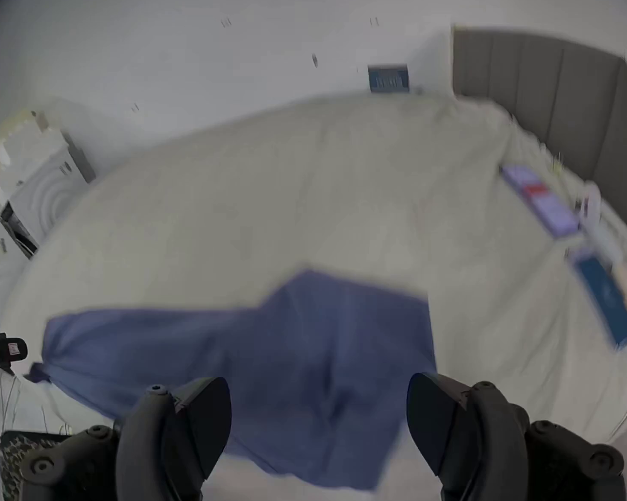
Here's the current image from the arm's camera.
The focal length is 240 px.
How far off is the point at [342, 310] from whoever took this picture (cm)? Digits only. 23.6
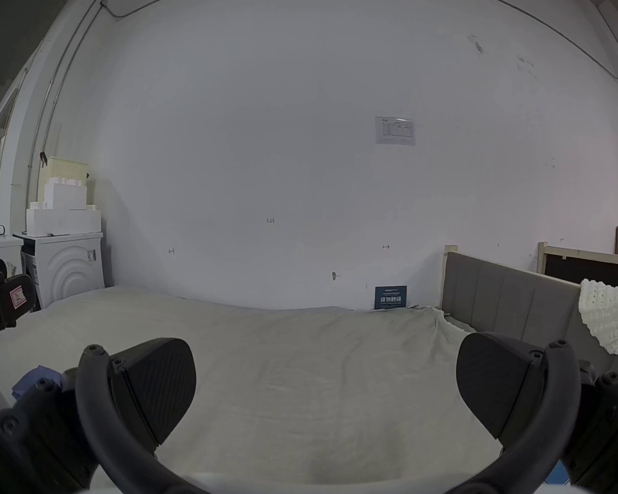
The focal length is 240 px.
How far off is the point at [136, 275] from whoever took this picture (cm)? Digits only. 136.1
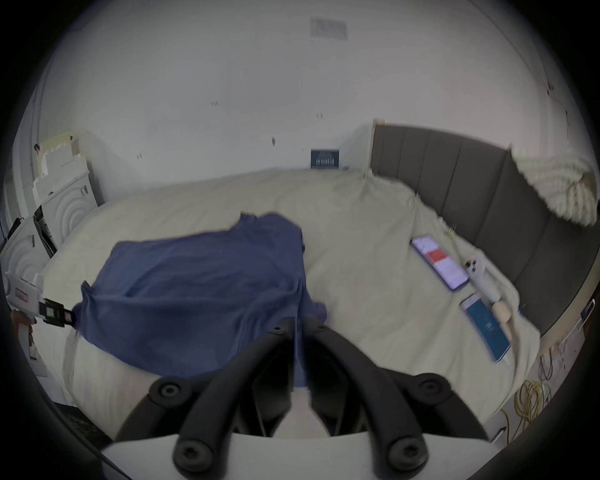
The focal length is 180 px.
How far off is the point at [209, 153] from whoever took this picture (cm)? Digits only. 92.0
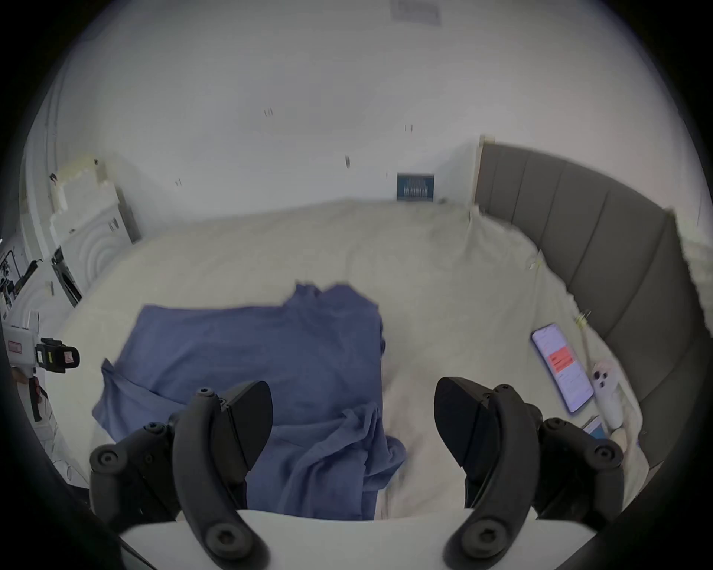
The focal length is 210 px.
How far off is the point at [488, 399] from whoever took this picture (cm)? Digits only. 6.8
